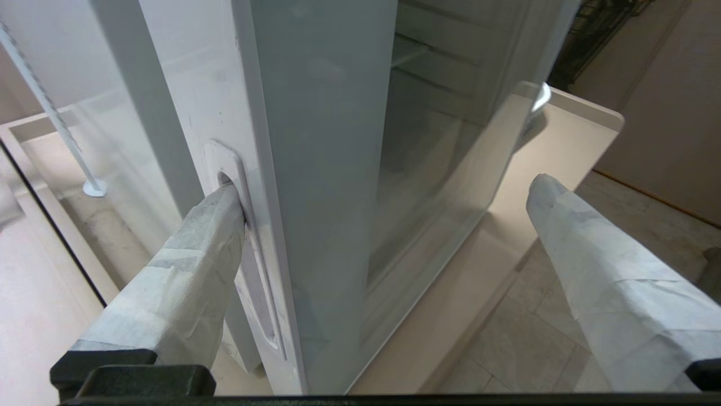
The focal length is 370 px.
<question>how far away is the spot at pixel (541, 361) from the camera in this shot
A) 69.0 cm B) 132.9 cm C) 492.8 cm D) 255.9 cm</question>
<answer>B</answer>
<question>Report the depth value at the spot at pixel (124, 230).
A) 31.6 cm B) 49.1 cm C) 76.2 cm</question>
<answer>B</answer>
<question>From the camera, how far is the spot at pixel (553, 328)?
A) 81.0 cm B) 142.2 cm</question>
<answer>B</answer>
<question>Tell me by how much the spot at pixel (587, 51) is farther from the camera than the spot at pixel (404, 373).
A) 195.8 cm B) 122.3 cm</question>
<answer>B</answer>
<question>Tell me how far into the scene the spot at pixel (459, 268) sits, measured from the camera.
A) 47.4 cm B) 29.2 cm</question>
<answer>A</answer>
